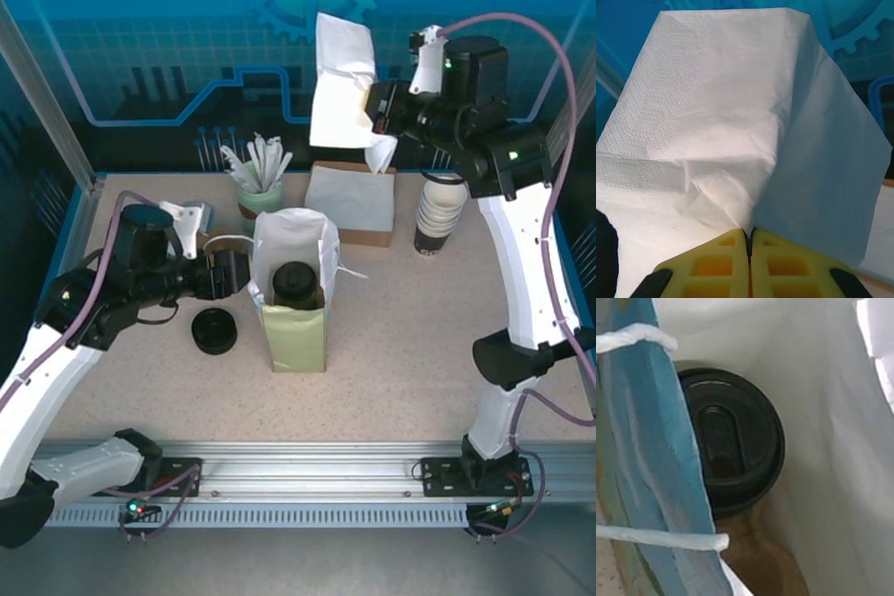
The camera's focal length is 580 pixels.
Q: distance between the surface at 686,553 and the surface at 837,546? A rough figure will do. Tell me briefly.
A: Roughly 18 cm in a straight line.
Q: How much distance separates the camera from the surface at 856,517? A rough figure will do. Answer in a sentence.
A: It's roughly 33 cm from the lens.
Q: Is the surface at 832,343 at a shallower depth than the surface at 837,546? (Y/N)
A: Y
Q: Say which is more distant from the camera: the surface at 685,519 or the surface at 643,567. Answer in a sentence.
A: The surface at 643,567 lies farther out.
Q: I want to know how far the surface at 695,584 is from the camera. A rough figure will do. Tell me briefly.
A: About 20 cm from the camera.
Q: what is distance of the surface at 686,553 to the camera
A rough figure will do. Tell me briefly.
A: 20 cm from the camera.
